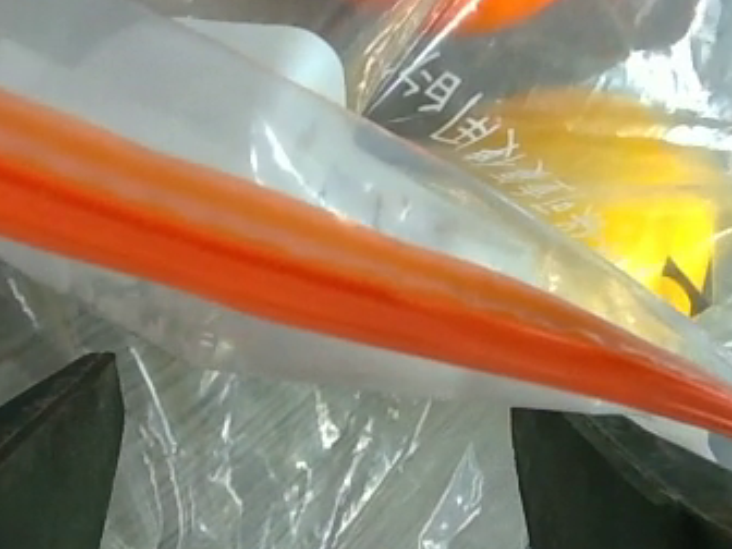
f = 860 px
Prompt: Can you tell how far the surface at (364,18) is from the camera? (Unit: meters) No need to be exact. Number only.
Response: 0.18

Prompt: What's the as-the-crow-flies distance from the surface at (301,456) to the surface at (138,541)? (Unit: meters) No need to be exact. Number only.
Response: 0.05

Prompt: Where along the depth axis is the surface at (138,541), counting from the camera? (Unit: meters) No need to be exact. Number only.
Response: 0.18

